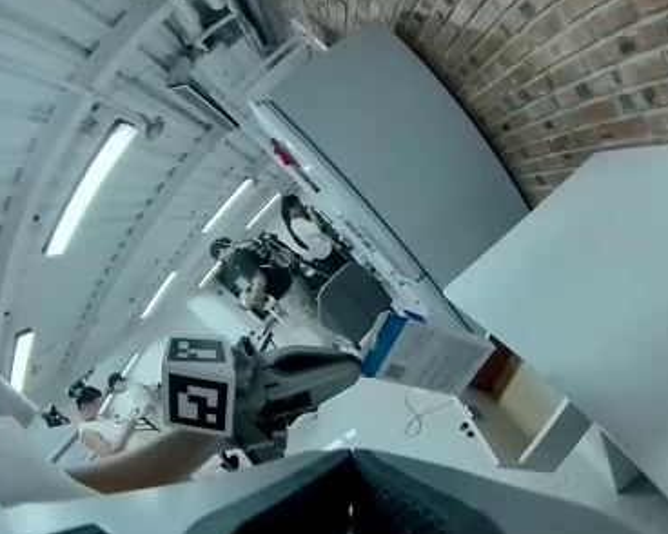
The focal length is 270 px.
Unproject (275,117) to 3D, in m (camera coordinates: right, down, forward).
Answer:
(-0.200, -0.508, 0.897)

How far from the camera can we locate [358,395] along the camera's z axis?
186.6 cm

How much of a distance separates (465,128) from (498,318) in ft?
2.59

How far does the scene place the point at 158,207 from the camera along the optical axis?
343.4 cm

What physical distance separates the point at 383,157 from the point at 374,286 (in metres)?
0.91

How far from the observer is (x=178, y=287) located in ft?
14.70

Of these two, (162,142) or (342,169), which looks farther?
(162,142)

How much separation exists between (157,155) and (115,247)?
1501 millimetres

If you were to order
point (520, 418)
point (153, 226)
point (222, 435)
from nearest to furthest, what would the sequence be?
1. point (222, 435)
2. point (520, 418)
3. point (153, 226)

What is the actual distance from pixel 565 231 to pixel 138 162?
3.60 meters

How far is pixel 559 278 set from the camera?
14.43 inches

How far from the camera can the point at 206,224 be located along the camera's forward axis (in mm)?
4492

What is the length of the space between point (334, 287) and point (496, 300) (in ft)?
3.65

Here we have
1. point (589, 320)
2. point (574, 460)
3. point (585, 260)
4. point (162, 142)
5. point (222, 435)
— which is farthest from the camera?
point (162, 142)

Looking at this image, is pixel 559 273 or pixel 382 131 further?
pixel 382 131

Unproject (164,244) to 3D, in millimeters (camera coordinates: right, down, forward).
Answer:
(-2752, -444, 4195)

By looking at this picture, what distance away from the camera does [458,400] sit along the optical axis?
1.721 ft

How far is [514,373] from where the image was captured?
22.64 inches

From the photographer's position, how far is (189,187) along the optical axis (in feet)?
13.20

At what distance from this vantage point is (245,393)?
0.756 feet

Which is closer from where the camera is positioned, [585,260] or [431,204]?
[585,260]

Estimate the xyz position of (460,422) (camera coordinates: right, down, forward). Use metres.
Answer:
(0.600, 0.724, 1.079)

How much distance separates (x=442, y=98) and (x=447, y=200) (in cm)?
36.8
